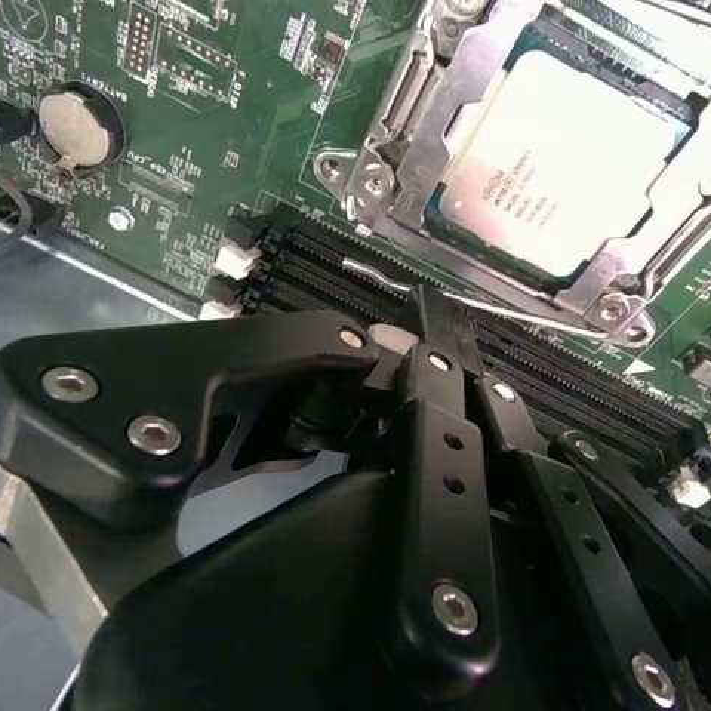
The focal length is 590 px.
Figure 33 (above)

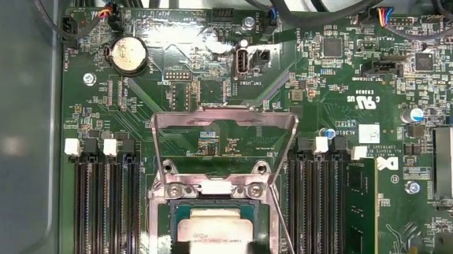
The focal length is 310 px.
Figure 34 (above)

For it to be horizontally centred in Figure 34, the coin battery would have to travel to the right.
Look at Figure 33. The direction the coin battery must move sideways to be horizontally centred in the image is right.
